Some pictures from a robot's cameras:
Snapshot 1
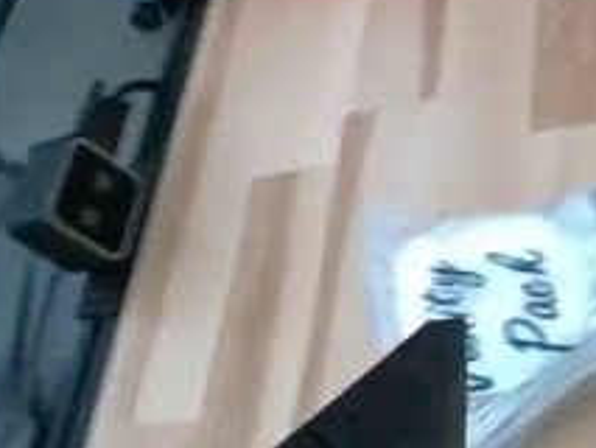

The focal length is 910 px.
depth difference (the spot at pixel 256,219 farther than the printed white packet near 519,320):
5.4 inches
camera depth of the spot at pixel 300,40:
17.6 inches
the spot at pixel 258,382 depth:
14.2 inches
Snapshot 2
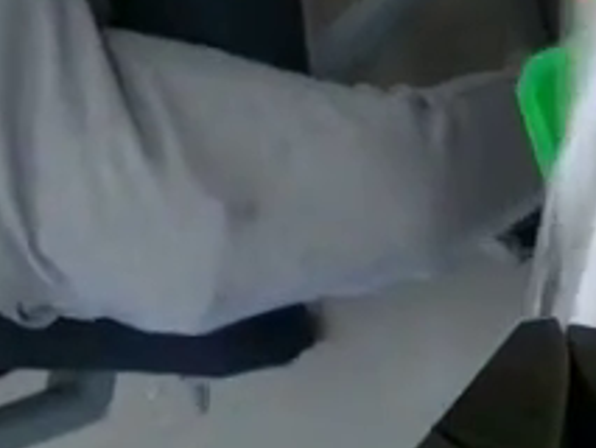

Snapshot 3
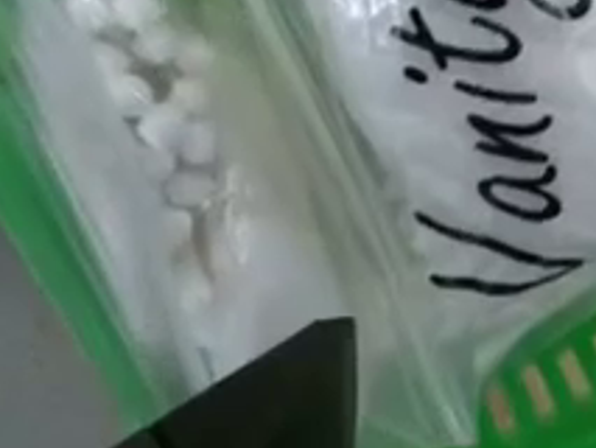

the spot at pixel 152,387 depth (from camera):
5.4 inches
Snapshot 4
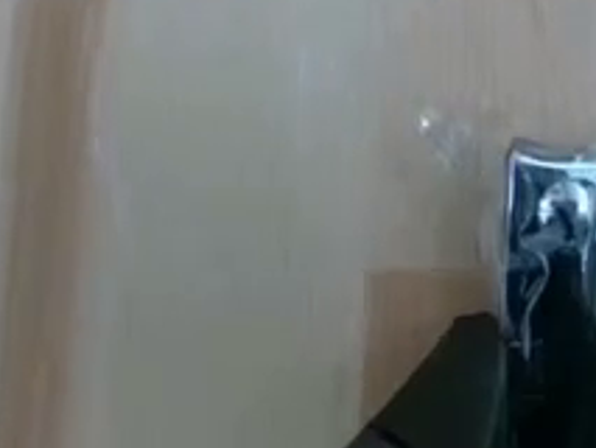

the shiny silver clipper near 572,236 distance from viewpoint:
3.7 inches
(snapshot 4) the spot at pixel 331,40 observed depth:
4.2 inches
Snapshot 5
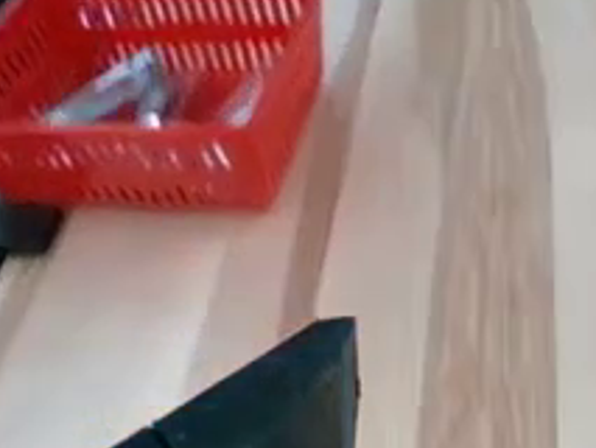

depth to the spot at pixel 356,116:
16.7 inches
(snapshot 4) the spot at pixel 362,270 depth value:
4.1 inches
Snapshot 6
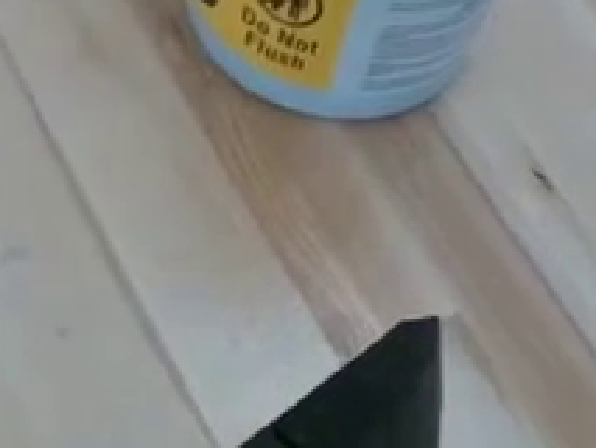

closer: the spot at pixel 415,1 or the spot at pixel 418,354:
The spot at pixel 418,354
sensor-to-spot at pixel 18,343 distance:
11.0 inches
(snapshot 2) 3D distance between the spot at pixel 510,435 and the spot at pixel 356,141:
21.0 inches
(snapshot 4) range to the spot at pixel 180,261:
4.2 inches
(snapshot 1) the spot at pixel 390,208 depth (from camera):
14.5 inches
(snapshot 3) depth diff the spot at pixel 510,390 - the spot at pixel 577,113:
2.1 inches
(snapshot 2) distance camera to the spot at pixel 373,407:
45.3 inches
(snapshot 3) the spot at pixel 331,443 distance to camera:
3.7 inches
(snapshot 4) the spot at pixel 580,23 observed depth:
4.0 inches
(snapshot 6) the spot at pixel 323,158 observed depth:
12.6 inches
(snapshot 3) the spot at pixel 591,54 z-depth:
3.7 inches
